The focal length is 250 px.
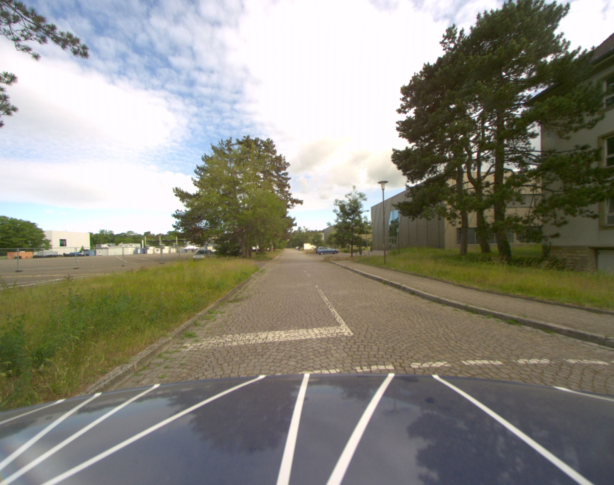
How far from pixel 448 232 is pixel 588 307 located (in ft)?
89.8

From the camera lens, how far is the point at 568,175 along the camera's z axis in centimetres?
1230

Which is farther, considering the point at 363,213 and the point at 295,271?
the point at 363,213

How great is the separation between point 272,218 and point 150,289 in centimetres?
1912

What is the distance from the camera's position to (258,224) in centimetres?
2782

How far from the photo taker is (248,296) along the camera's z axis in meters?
8.98

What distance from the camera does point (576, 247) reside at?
16.5 meters

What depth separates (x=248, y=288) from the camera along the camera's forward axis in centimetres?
1095

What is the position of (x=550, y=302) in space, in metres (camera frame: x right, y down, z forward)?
(5.99, 1.48, 6.08)

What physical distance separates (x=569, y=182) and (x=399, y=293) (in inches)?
504

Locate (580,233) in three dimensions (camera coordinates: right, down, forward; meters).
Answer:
(17.87, -0.56, 16.34)

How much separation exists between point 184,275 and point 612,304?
13.5 metres

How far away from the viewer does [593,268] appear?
1576 cm

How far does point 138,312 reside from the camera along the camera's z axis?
4.76 meters

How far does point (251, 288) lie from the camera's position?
11.2 m

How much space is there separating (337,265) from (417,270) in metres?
9.79

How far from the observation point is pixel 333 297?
8037 millimetres

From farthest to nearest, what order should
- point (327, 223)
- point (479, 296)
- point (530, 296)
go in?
point (327, 223), point (479, 296), point (530, 296)

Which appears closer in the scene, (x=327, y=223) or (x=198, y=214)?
(x=327, y=223)

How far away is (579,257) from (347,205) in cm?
1781

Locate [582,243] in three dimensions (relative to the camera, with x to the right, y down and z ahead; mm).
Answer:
(17899, 100, 16185)

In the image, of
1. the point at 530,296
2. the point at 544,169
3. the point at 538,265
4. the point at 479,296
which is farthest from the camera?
the point at 538,265

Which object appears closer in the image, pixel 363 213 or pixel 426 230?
pixel 363 213
